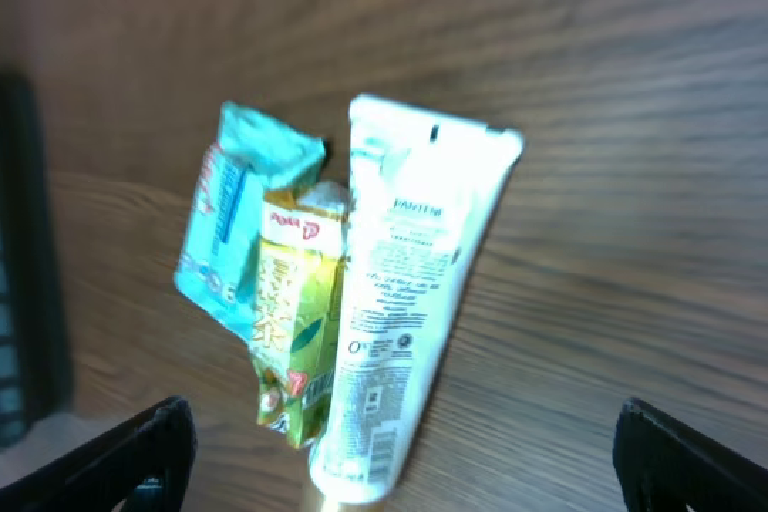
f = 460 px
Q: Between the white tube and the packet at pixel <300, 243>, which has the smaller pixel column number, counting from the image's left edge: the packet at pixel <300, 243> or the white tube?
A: The packet
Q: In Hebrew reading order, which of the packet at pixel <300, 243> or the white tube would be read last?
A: The packet
